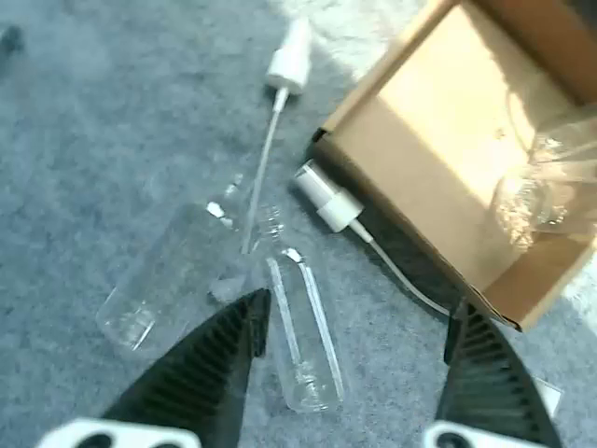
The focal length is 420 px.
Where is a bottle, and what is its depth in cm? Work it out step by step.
Pixel: (160, 298)
Endpoints: (124, 348), (239, 208)
Apparent size = √((239 - 124)² + (348 - 208)²) = 181 px
Actual size ≈ 10.5 cm
Distance = focal length · actual size / apparent size = 420 · 10.5 / 181 = 24.4 cm
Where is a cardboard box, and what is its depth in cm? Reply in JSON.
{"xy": [446, 114], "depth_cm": 26.6}
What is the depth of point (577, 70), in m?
0.258
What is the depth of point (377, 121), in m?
0.260
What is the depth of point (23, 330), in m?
0.236
